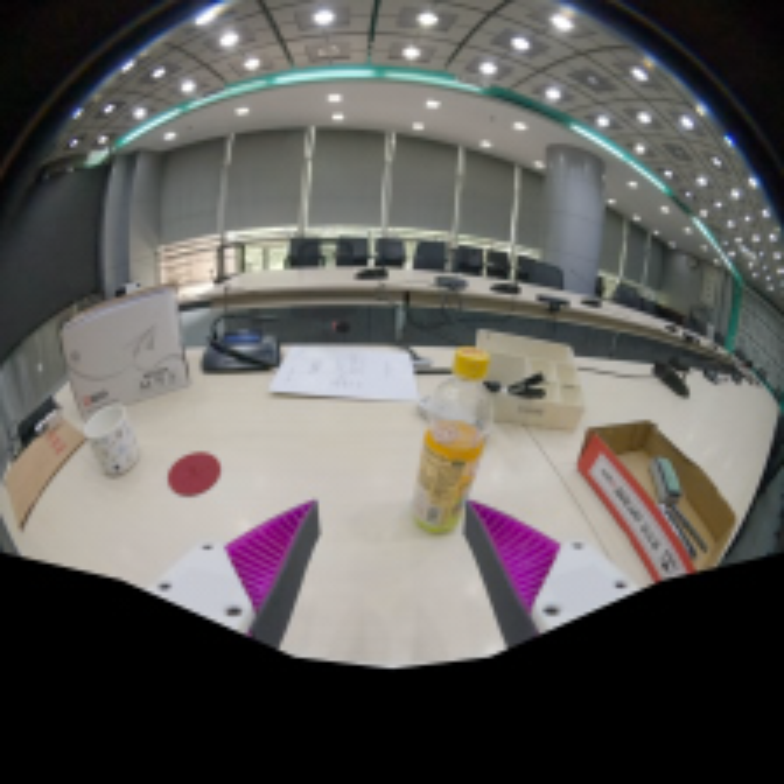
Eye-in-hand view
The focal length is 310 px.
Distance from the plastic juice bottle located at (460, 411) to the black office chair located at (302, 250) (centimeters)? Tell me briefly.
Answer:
About 468.8 cm, straight-line.
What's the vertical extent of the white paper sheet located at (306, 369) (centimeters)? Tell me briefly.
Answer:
I'd say 2.0 cm.
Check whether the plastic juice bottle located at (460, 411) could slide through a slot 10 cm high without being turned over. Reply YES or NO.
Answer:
NO
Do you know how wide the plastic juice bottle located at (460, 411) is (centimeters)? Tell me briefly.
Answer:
Something like 5.5 cm.
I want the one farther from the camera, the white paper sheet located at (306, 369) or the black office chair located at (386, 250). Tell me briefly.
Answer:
The black office chair is further.
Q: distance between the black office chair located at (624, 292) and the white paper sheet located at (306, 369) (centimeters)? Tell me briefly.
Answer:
Best guess: 462.2 cm.
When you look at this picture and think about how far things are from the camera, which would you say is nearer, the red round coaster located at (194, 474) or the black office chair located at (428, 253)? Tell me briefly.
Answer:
The red round coaster is the nearer one.
